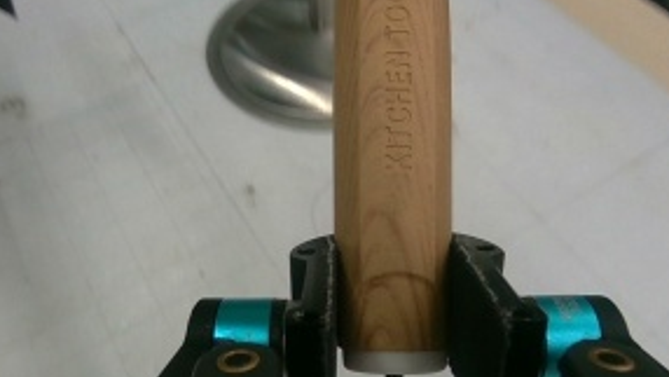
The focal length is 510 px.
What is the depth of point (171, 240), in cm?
24.8
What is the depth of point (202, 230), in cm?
25.1
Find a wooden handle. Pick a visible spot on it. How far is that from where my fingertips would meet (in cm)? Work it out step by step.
Where the fingertips would meet: at (378, 289), depth ≈ 11.2 cm
Wooden handle: at (391, 10), depth ≈ 9.9 cm
Forward = object depth − fingertip depth = 9.9 − 11.2 = -1.3 cm
Right of the fingertips ≈ 0.2 cm
Down from the fingertips ≈ -5.5 cm
Straight-line distance = √(forward² + right² + down²) = √((-1.3)² + 0.2² + (-5.5)²) = 5.7 cm
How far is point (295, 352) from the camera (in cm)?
7.5
